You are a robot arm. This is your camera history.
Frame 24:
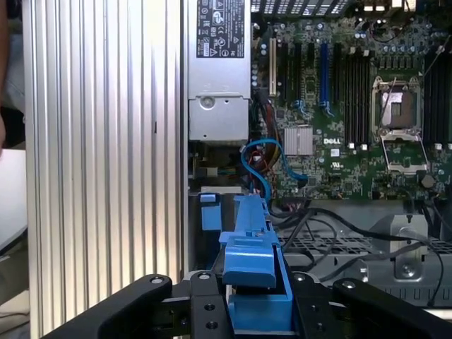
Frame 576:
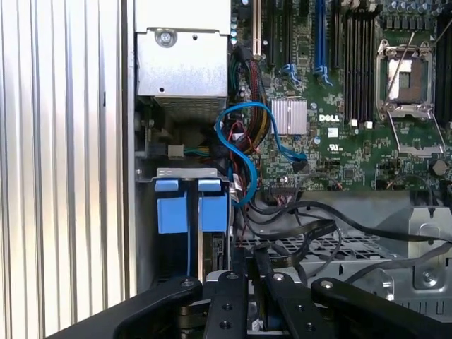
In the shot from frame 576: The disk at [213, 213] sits 207 mm from the camera.
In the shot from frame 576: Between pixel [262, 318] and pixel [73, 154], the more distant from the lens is pixel [73, 154].
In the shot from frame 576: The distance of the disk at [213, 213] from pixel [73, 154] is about 228 mm.
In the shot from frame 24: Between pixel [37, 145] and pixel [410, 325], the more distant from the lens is pixel [37, 145].
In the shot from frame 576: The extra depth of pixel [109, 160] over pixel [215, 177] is 139 mm.
